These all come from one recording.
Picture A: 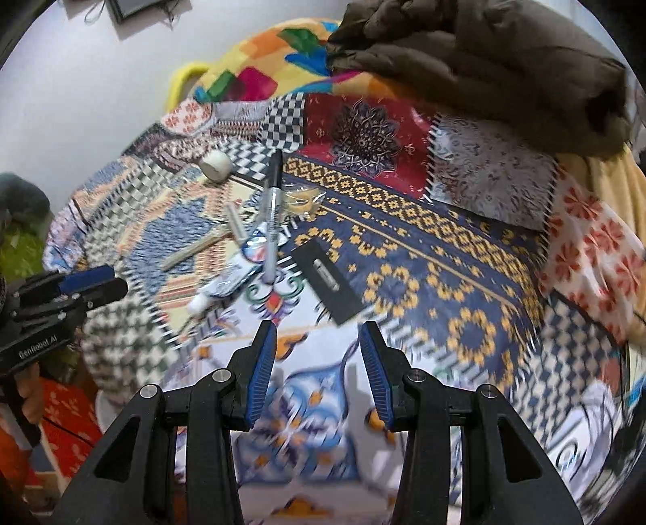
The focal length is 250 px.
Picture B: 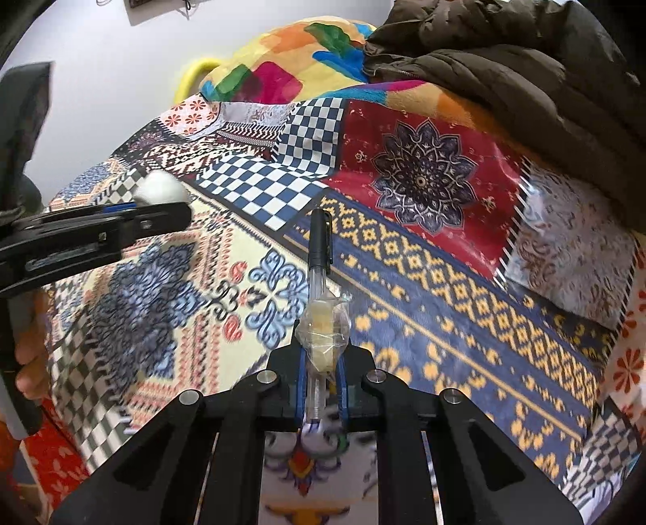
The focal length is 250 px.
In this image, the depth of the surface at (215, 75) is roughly seventeen inches.
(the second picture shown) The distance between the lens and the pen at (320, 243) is six inches.
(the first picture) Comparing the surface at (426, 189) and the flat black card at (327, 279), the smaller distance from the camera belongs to the flat black card at (327, 279).
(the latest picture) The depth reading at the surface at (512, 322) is five inches.
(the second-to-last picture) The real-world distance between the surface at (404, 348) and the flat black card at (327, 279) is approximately three inches.
